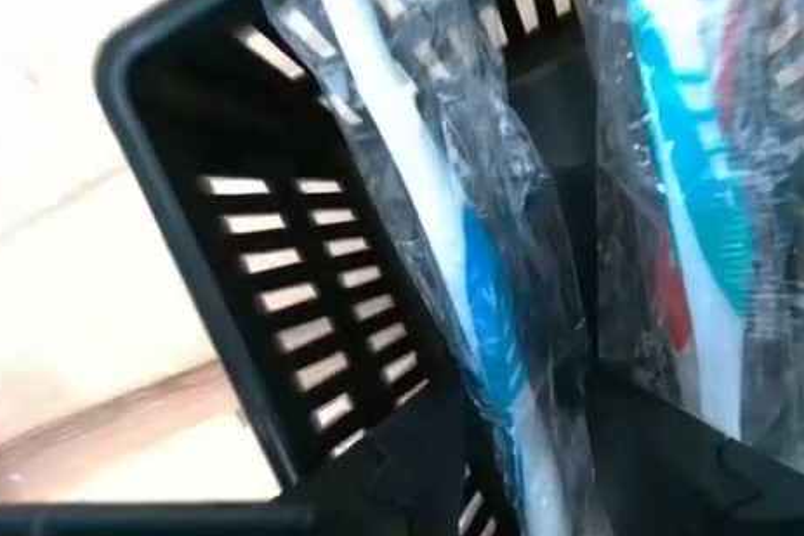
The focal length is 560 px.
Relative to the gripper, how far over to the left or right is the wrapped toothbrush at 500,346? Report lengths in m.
left by 0.007
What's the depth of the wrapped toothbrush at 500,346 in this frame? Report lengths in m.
0.085
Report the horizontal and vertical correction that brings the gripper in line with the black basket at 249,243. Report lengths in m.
left by 0.048 and up by 0.032
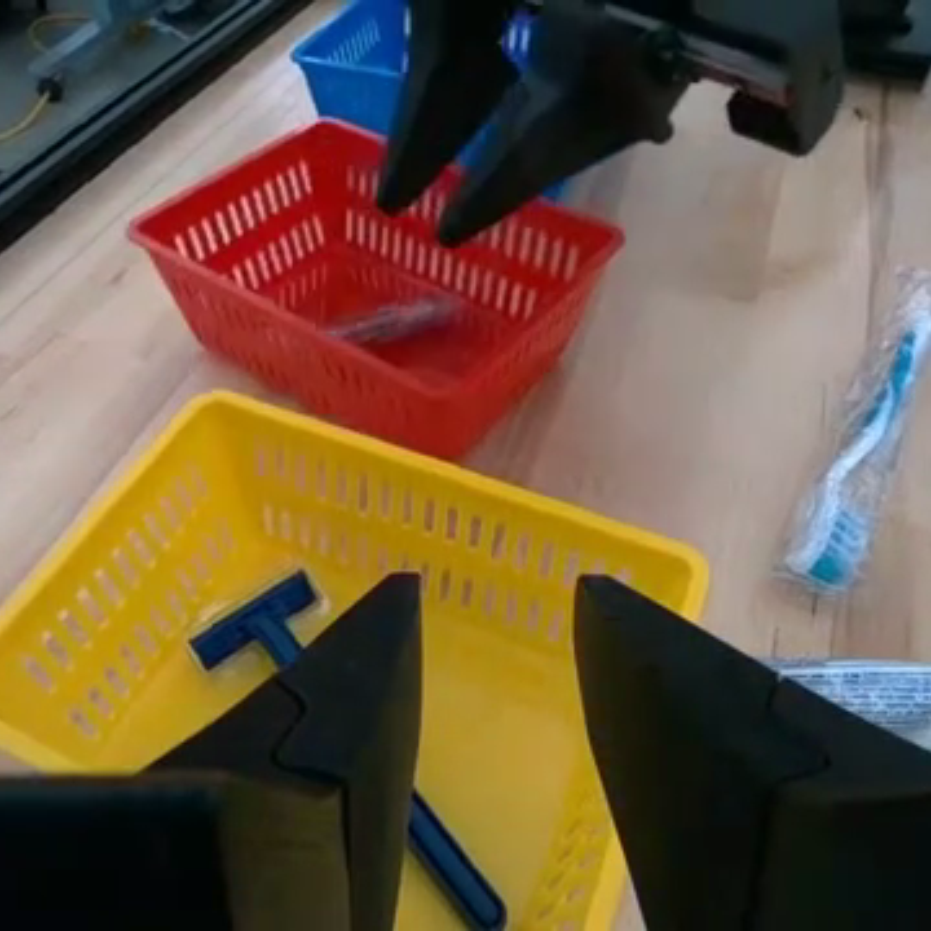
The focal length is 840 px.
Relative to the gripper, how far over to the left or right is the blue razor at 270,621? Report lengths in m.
left by 0.056
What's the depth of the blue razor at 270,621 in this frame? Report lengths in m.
0.246
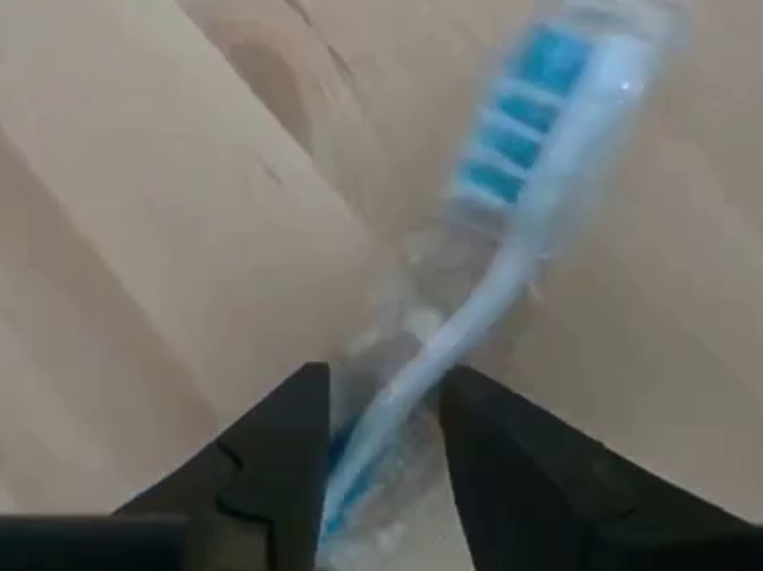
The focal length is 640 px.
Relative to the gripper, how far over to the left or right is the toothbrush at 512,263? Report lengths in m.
right by 0.018
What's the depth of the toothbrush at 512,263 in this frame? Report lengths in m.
0.105
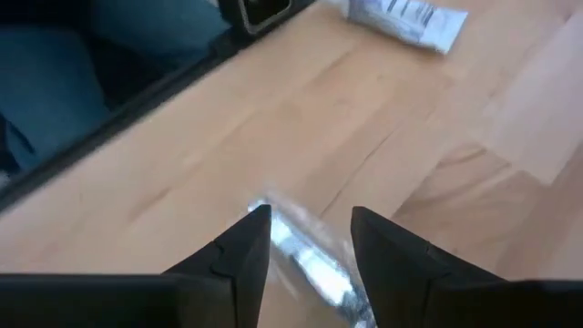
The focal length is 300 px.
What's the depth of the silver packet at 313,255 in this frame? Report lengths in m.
0.136
